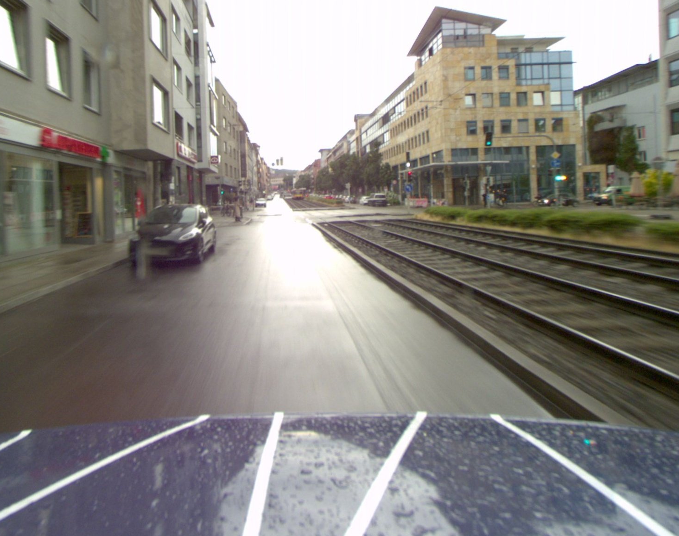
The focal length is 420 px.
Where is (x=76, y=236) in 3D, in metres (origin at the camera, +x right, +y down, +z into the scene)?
(-8.85, -0.99, 13.10)

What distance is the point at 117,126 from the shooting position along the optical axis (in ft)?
45.7

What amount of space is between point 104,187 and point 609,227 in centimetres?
1537

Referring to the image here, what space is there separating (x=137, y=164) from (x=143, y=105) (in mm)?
3426

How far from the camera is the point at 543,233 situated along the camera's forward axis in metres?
15.0

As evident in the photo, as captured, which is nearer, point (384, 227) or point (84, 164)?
point (84, 164)

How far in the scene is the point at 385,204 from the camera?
62193 mm

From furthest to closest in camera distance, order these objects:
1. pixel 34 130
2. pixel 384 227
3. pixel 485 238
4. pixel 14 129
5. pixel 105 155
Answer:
pixel 384 227 → pixel 485 238 → pixel 105 155 → pixel 34 130 → pixel 14 129

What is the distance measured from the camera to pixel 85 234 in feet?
42.9

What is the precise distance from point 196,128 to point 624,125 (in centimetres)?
5792

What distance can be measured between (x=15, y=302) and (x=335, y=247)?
10121mm

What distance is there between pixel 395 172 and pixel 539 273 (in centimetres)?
6892

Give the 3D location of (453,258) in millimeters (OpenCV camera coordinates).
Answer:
(2784, -306, 11172)

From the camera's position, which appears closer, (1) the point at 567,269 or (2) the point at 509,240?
(1) the point at 567,269

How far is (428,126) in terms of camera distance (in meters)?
56.9

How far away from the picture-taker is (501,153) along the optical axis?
53.1 metres

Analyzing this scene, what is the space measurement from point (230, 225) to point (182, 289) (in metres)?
17.5

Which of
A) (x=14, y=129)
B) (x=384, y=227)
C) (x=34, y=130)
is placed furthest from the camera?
(x=384, y=227)

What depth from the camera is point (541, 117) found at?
52.9 metres

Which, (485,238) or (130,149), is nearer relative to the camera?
(130,149)

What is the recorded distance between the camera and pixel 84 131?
11959mm

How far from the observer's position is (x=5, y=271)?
28.0ft

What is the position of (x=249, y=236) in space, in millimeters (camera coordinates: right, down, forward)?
(-4023, -1404, 18207)
